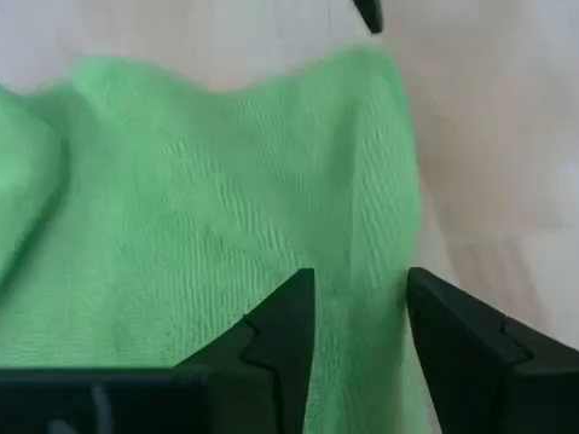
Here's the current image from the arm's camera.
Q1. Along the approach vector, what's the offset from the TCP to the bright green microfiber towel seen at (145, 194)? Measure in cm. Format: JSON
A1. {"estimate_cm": 4.5}

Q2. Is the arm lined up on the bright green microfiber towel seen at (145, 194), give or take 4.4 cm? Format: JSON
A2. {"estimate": false}

